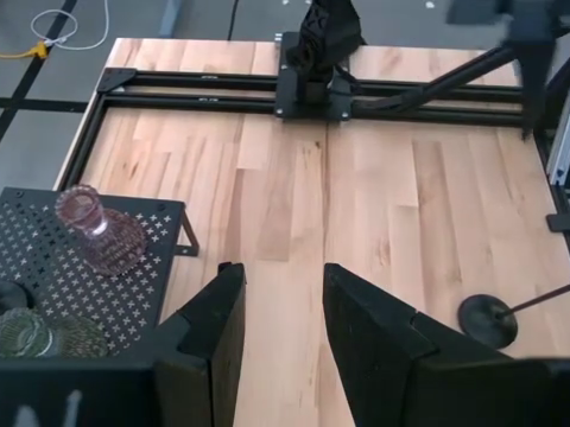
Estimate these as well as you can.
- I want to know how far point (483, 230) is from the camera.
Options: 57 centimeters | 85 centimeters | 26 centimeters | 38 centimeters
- 57 centimeters
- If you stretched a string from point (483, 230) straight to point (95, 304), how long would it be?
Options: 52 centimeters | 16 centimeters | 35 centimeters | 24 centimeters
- 52 centimeters
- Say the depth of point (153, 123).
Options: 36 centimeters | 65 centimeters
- 65 centimeters
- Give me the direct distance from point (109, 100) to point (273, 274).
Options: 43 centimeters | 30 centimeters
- 43 centimeters
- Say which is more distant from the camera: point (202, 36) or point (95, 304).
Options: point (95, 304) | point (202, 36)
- point (202, 36)
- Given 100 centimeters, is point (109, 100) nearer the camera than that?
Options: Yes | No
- Yes
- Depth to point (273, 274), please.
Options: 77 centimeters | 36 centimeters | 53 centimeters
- 53 centimeters
